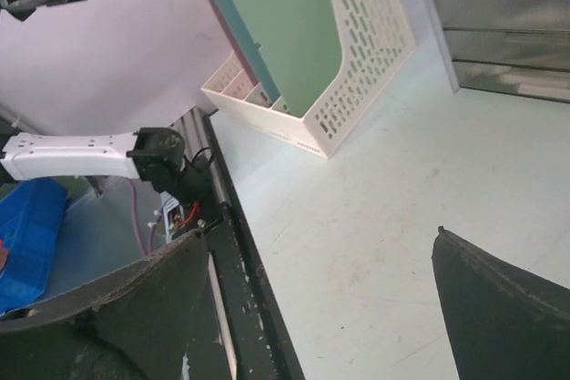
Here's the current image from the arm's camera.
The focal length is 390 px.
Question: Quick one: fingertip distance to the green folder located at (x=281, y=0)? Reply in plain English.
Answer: Distance from the fingertips to the green folder located at (x=281, y=0): 42.7 centimeters.

